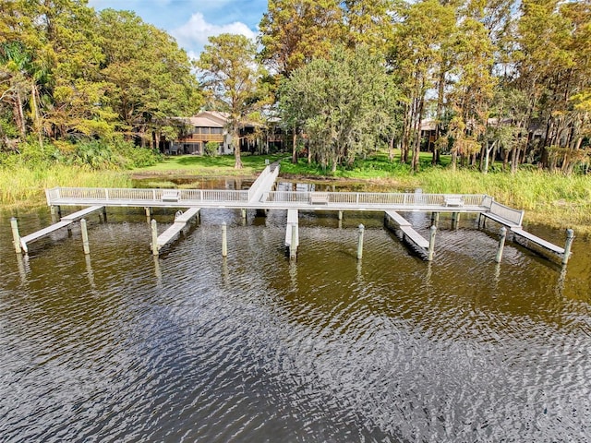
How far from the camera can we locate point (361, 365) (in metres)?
9.44

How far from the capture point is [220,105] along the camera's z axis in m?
43.0

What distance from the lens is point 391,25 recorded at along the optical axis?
41031mm

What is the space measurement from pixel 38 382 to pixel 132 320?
118 inches

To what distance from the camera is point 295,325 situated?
11172 millimetres

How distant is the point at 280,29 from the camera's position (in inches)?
1735

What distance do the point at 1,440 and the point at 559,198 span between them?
104ft

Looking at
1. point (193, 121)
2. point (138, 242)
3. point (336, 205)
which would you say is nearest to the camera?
point (138, 242)

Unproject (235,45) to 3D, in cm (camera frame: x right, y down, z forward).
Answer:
(-695, -2022, 3994)

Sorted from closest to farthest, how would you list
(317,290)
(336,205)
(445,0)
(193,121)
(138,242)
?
1. (317,290)
2. (138,242)
3. (336,205)
4. (445,0)
5. (193,121)

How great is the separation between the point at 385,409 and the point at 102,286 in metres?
11.1

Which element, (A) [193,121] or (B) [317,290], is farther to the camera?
(A) [193,121]

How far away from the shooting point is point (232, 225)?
22.1 m

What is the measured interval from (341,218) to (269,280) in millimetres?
9926

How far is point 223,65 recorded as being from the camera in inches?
1604

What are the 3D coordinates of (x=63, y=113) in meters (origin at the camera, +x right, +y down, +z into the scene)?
(-23.47, -10.97, 35.12)

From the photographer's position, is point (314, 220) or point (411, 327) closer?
point (411, 327)

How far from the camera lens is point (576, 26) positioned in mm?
31500

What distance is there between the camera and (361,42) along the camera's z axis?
4125cm

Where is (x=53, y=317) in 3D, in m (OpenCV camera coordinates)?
(-7.79, 3.07, 11.17)

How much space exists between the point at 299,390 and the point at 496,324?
7229mm

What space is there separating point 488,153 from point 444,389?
37.7 metres

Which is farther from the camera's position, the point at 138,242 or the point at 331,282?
the point at 138,242
